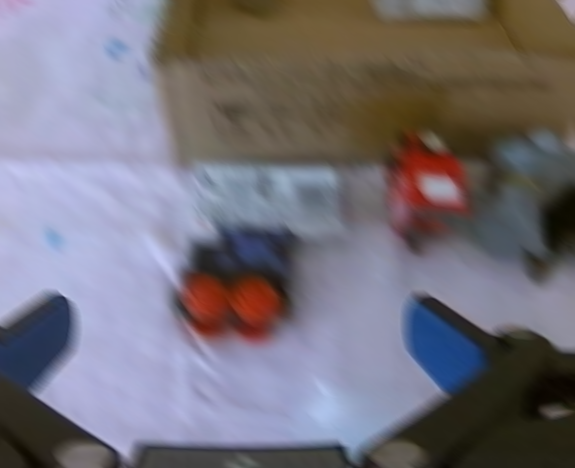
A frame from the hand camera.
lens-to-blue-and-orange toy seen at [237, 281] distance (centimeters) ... 23
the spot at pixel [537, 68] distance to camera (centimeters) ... 25
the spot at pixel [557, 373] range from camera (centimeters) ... 9
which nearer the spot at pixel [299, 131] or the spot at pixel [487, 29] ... spot at pixel [299, 131]
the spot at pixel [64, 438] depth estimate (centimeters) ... 6
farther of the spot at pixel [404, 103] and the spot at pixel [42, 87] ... spot at pixel [42, 87]
